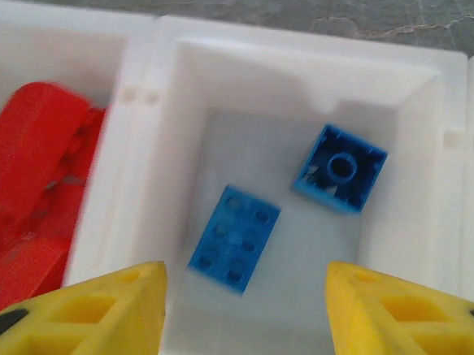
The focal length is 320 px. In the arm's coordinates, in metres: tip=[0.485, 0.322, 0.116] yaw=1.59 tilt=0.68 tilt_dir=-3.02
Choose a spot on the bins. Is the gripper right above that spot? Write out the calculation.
Bins: at (157, 46)
Spot straight below the gripper: (257, 256)
Offset right in the image ≈ -0.035 m
Offset up in the image ≈ 0.084 m
Image right, in the arm's axes = (cos(yaw), sin(yaw)) = (cos(1.59), sin(1.59)) = (-0.019, 1.000)
Image up, in the arm's axes = (-sin(yaw), cos(yaw)) = (-1.000, -0.019)
Move = offset right × image right + offset up × image up = -0.035 × (-0.019, 1.000) + 0.084 × (-1.000, -0.019) = (-0.083, -0.037) m
Goal = tip + move = (0.485, 0.322) + (-0.083, -0.037) = (0.402, 0.285) m
Length of the move = √((-0.083)² + (-0.037)²) = 0.091 m
Lined up (within 0.02 m)? 0.091 ≥ 0.02, so no
